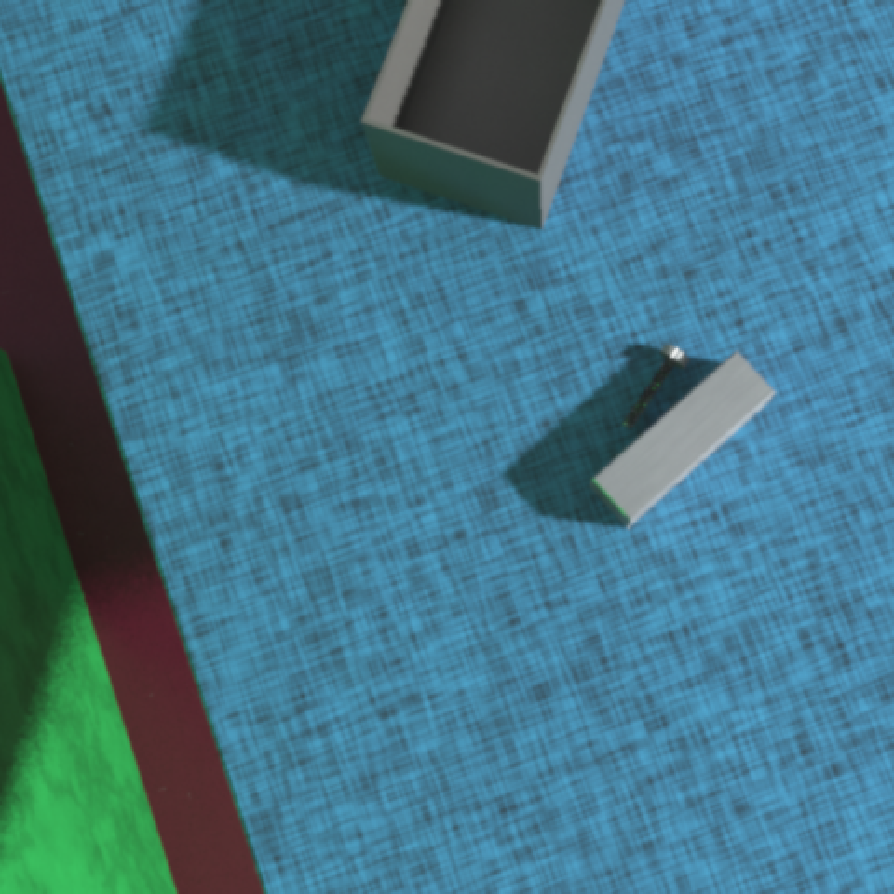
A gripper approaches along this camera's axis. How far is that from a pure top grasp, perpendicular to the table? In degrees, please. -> 11 degrees.
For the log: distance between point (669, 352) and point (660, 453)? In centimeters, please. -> 4.5 centimeters.
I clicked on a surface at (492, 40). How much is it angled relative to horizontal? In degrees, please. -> 0 degrees.
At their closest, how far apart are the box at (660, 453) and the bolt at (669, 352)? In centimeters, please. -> 0.6 centimeters.
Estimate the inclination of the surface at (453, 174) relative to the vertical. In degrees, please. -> 0 degrees.
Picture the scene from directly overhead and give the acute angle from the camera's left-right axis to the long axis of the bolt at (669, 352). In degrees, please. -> 55 degrees.
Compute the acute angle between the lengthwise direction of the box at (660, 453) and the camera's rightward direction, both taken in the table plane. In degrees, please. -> 41 degrees.
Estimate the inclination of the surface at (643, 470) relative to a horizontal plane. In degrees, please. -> 0 degrees.
